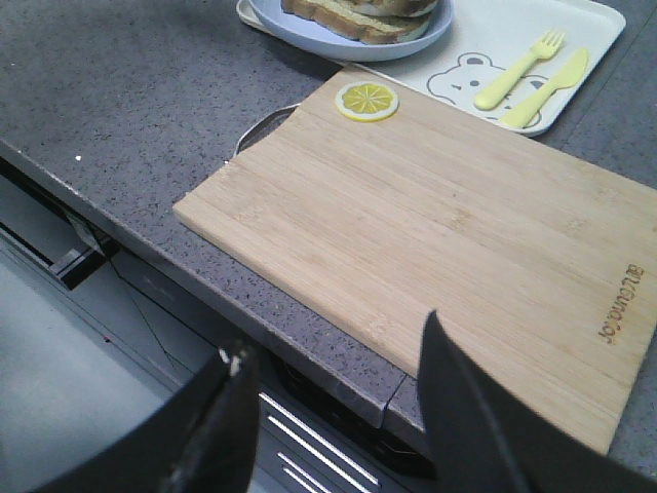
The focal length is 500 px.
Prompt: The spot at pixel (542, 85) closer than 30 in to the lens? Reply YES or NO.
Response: YES.

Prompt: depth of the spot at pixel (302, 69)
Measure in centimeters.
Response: 52.6 cm from the camera.

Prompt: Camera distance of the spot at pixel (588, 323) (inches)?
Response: I'd say 12.9 in.

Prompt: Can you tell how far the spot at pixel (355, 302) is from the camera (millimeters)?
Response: Depth: 339 mm.

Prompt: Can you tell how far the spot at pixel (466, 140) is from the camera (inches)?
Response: 17.1 in or so.

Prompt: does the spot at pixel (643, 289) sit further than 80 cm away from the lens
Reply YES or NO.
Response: NO.

